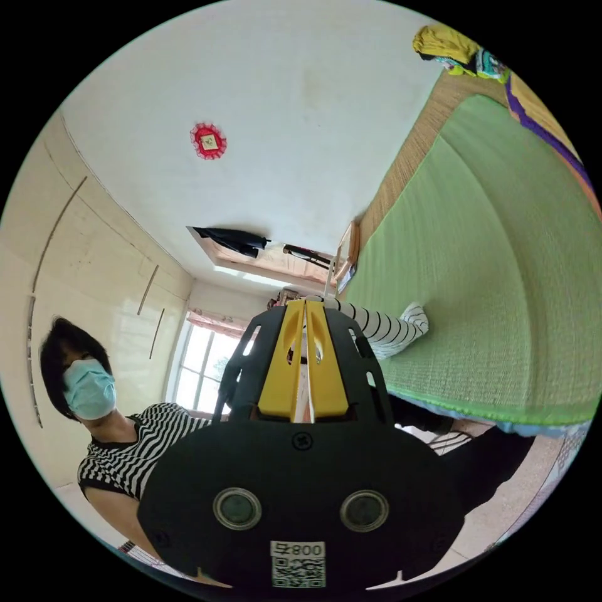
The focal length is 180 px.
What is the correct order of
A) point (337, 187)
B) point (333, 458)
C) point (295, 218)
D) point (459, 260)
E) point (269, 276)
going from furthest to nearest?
point (269, 276) > point (295, 218) > point (337, 187) > point (459, 260) > point (333, 458)

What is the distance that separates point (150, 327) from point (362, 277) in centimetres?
385.0

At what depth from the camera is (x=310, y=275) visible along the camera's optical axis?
8.829 feet

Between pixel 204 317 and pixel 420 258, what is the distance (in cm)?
412.0

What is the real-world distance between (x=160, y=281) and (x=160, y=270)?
8.88 inches

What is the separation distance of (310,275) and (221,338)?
2.602m

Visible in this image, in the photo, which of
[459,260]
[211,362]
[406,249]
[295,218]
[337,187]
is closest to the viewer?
[459,260]

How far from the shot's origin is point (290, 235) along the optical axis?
1706mm

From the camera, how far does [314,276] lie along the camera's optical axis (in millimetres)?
2678

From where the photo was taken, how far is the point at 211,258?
8.723ft

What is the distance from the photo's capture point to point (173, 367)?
3.465 meters

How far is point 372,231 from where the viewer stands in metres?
0.992

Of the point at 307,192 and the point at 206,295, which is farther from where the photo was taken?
the point at 206,295

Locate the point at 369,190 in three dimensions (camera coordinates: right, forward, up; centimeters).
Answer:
(44.5, 99.3, 78.7)

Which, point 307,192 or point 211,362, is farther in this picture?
point 211,362

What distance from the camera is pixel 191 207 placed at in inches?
57.60

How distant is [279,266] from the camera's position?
8.550ft

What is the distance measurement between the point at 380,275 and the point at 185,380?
15.471 ft

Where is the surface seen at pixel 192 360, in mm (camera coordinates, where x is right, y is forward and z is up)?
(-2715, 3673, -1313)

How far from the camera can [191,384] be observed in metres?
3.550

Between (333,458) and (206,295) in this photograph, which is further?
(206,295)

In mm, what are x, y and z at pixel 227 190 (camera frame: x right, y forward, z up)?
(-642, 1216, 979)

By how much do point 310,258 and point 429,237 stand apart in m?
1.549
